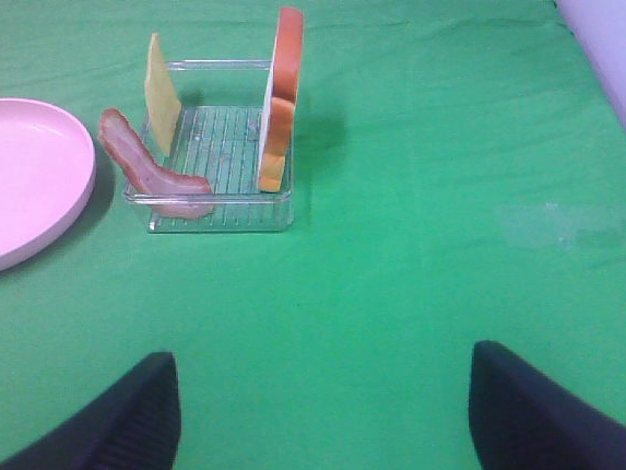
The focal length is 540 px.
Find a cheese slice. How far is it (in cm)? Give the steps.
Location: (163, 93)
Edge pixels: (152, 34), (171, 148)
Size in pixels = sqrt((171 - 152)^2 + (148 - 34)^2) = 116 px
Physical size ≈ 10.3 cm
Distance from the camera = focal length * physical size / size in pixels = 540 * 10.3 / 116 = 47.9 cm
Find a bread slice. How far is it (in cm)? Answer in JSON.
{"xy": [282, 98], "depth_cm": 42.2}
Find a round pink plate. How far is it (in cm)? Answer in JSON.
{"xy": [18, 180], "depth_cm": 48.4}
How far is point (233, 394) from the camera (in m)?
0.37
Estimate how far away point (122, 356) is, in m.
0.39
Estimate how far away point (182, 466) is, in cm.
34.3
